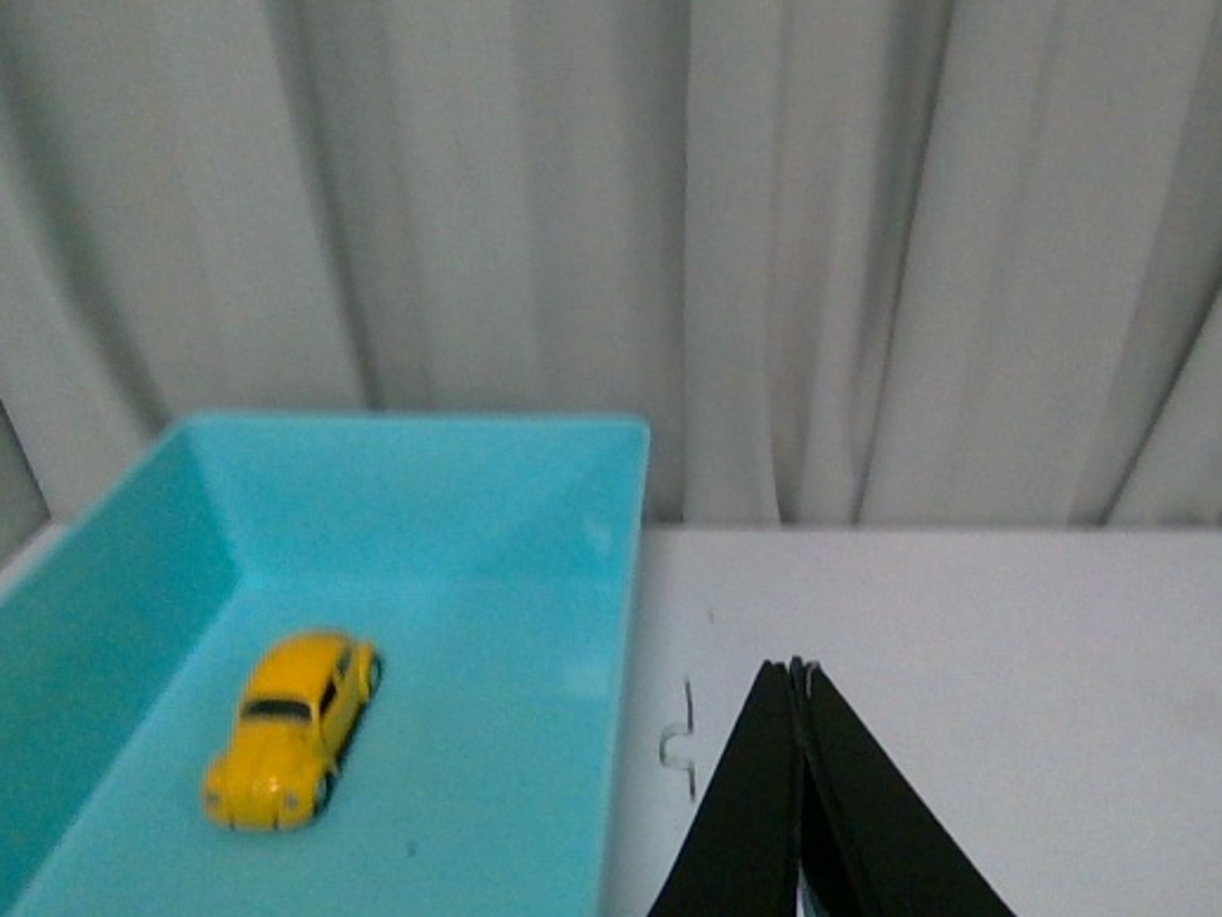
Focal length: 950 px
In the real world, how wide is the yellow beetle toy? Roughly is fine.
5 centimeters
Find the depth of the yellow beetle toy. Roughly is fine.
39 centimeters
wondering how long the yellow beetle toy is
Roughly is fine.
9 centimeters
